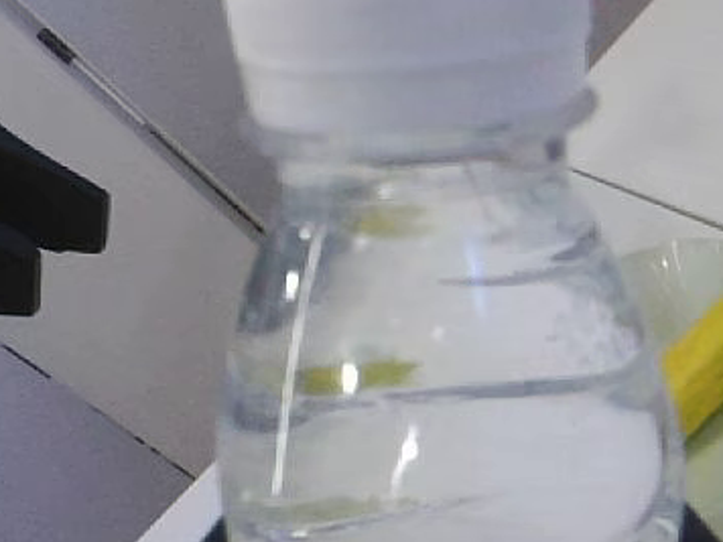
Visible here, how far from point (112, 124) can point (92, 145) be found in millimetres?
37

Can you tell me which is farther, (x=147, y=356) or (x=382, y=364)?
(x=147, y=356)

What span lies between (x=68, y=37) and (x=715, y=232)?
3.016 feet

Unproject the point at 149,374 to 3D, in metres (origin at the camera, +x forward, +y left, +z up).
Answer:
(1.504, 0.310, -0.153)

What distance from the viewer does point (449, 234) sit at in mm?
85

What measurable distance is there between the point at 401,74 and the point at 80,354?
1442 millimetres

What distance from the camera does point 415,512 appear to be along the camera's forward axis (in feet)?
0.279

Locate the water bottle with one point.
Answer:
(441, 476)

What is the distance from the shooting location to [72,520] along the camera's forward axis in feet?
5.220

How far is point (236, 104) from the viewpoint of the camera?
140.3 cm

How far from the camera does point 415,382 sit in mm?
86

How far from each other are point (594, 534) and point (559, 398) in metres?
0.013

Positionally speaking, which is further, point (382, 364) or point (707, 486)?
point (707, 486)

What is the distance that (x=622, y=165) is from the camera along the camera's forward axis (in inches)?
30.66

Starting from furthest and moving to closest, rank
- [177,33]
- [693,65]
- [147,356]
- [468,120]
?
[147,356]
[177,33]
[693,65]
[468,120]

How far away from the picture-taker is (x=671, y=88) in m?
0.803

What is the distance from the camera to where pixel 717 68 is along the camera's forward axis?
0.773 metres

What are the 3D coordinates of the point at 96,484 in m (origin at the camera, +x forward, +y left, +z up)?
(1.582, 0.406, -0.330)
